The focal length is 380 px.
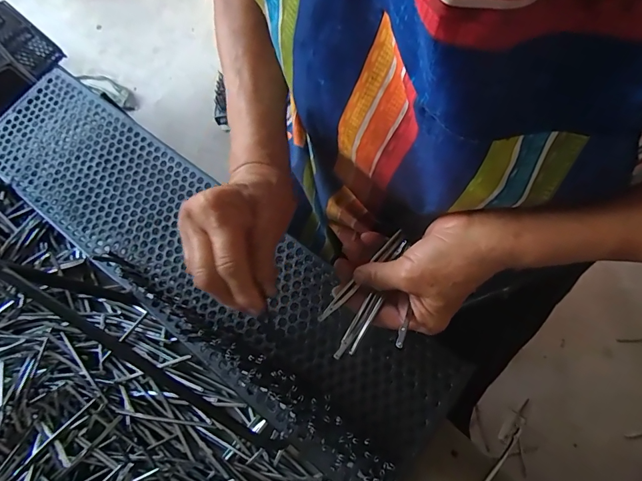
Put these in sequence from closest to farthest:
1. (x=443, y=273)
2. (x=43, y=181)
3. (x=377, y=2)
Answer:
(x=377, y=2), (x=443, y=273), (x=43, y=181)

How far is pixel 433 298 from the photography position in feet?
0.875

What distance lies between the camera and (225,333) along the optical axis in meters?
0.357

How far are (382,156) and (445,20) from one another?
0.133 meters

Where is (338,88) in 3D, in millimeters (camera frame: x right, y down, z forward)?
(13, -99, 258)

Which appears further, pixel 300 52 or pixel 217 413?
pixel 217 413

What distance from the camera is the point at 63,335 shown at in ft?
1.515

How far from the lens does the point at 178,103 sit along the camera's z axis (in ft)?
4.279

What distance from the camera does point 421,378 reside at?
31.2 centimetres

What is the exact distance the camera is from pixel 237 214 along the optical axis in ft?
0.874

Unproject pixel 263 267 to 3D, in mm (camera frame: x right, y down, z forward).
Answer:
(-39, 20, 274)

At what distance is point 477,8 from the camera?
142mm

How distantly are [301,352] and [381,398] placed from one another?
0.080m

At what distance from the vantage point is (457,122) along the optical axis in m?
0.185

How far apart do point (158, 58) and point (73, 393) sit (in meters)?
1.282

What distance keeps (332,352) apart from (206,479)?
19.8cm

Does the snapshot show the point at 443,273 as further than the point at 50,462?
No

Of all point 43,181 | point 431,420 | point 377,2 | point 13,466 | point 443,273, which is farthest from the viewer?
point 43,181

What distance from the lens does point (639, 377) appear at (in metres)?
0.798

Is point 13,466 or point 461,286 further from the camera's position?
point 13,466

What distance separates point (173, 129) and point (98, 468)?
1055 millimetres

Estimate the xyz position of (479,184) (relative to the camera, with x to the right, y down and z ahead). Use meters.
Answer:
(0.092, -0.032, 0.217)

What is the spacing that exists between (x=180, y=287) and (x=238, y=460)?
7.38 inches
